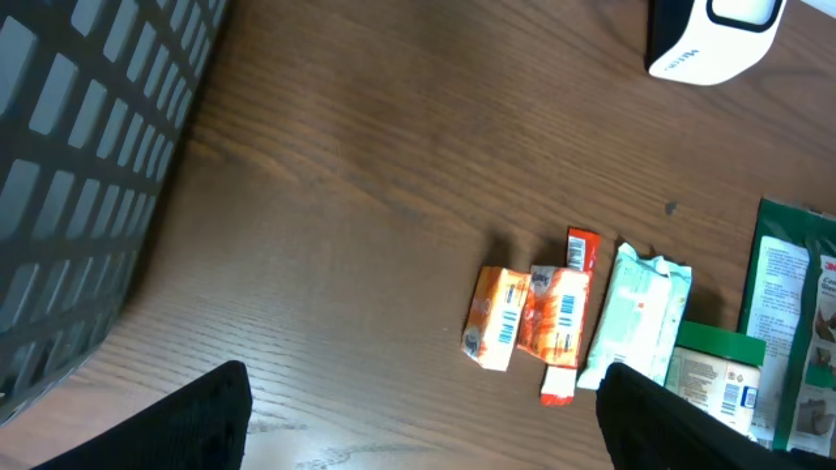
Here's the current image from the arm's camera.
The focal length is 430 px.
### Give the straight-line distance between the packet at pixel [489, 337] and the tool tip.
0.226m.

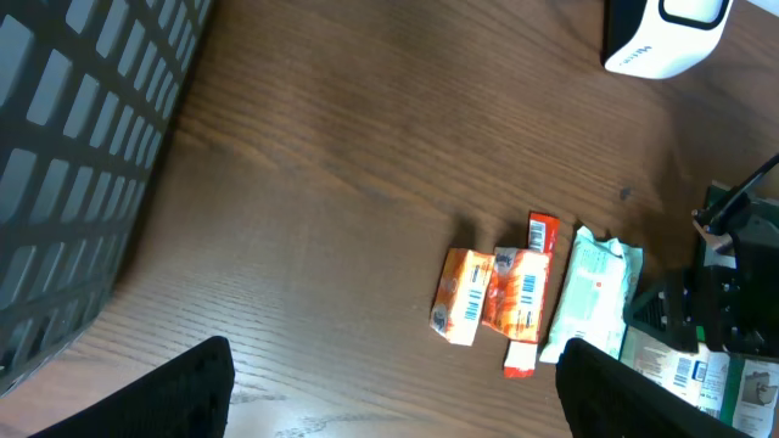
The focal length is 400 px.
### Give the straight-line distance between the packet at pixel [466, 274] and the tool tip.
0.226m.

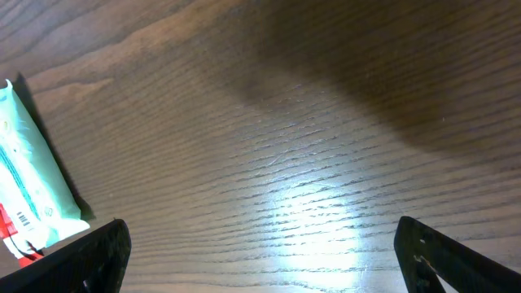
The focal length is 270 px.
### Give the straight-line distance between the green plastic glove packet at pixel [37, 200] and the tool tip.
0.216m.

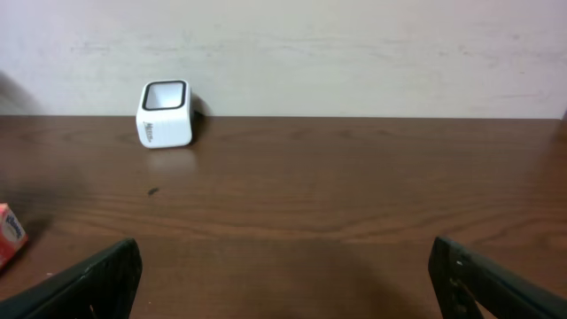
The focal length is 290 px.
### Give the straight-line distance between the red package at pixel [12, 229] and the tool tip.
0.352m.

